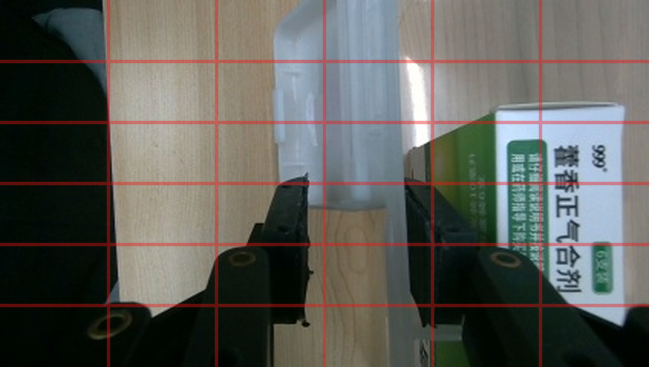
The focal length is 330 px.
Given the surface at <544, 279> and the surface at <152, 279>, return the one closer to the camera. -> That would be the surface at <544, 279>.
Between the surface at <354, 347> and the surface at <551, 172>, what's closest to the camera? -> The surface at <551, 172> is closer to the camera.
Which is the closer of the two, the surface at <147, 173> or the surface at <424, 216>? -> The surface at <424, 216>, it seems.
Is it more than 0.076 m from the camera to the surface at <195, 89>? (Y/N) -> Y
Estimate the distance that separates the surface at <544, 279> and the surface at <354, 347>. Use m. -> I'd say 0.128 m.
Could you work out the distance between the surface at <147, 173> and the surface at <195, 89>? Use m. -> Looks like 0.052 m.
